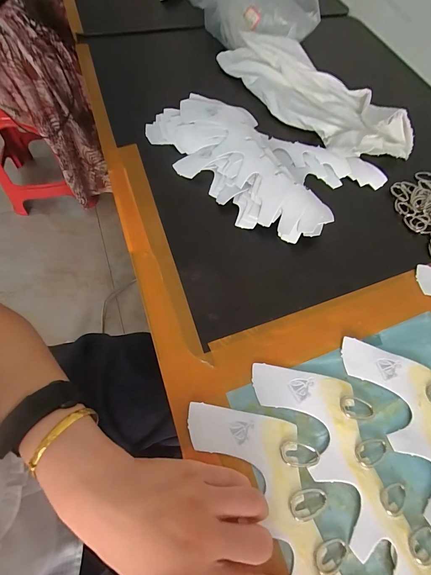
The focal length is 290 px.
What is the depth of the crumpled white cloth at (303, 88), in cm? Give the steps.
Edges: (235, 48), (408, 158)
Actual span: about 33.2 cm
Apparent span = sqrt((408 - 235)^2 + (158 - 48)^2) = 205 px
Depth = focal length * actual span / apparent span = 290 * 33.2 / 205 = 47.0 cm
